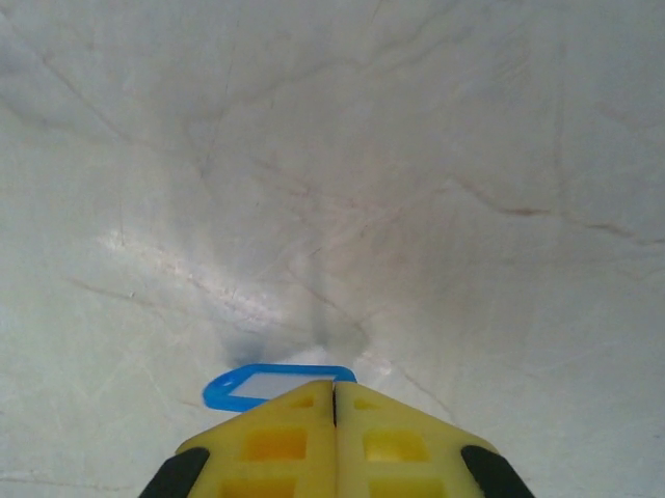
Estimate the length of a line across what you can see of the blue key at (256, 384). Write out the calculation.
Physical size ≈ 4.3 cm
Opposite edges: (202, 399), (329, 366)
Size in the image = sqrt((329 - 202)^2 + (399 - 366)^2) = 131 px
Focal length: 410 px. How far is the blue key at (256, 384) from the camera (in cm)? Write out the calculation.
Depth = focal length * physical size / size in the image = 410 * 4.3 / 131 = 13.5 cm
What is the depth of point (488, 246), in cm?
11.4
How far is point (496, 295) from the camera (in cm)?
11.7
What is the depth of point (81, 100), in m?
0.113
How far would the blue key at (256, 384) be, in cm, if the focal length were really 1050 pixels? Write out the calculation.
Depth = focal length * physical size / size in the image = 1050 * 4.3 / 131 = 34.5 cm
